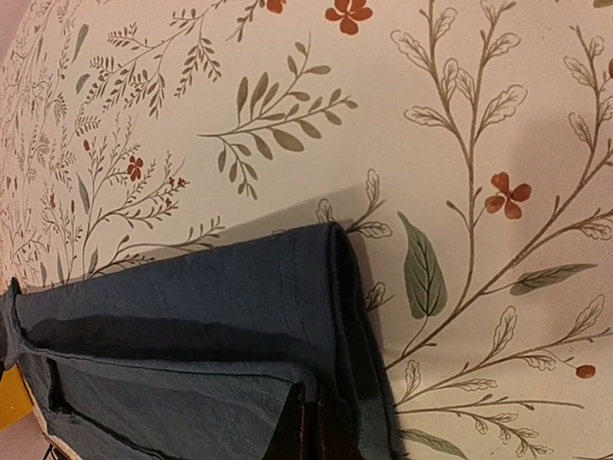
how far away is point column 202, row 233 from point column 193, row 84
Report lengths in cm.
Roughly 6.6 cm.
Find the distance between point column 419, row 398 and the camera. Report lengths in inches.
Depth: 4.1 in.
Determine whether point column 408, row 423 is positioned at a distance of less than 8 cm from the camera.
No
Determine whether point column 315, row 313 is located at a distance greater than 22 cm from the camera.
No
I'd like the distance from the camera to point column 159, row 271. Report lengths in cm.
Approximately 15.0 cm.
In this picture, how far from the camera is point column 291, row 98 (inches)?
Roughly 4.3 in.
